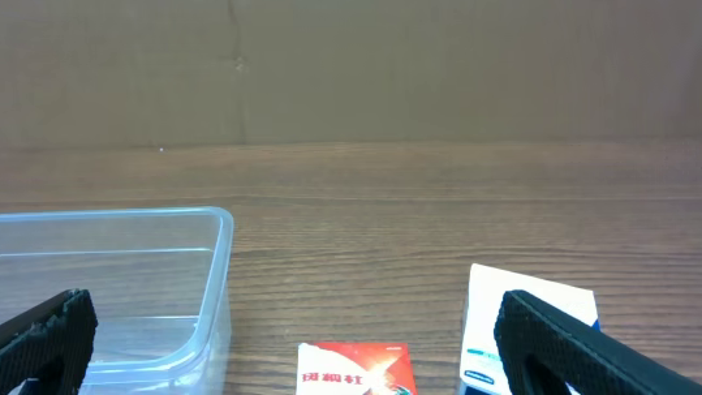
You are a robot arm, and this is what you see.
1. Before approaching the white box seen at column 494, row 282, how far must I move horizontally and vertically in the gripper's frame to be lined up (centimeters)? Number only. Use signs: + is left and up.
[-14.6, -13.5]
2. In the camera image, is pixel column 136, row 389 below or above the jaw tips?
below
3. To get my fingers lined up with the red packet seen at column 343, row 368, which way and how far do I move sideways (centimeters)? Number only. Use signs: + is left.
-3.2
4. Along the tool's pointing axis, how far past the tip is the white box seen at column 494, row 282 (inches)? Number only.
6.6
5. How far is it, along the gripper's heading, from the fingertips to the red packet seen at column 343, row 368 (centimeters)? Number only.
10.7
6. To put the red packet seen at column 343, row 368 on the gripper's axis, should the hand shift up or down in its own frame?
down
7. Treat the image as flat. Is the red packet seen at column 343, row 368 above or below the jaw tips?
below
